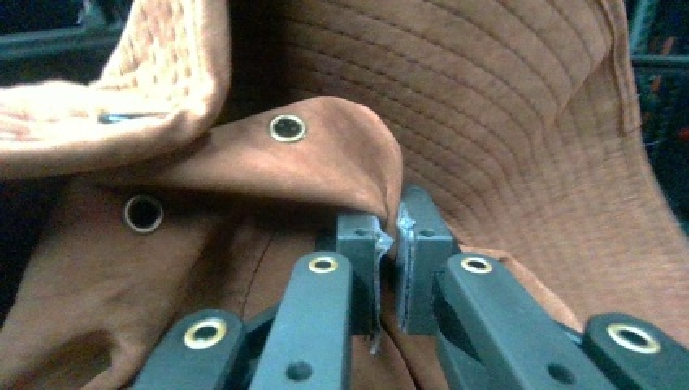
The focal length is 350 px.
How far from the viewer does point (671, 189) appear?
144.9 centimetres

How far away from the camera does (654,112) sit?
5.008ft

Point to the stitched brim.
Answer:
[522, 106]
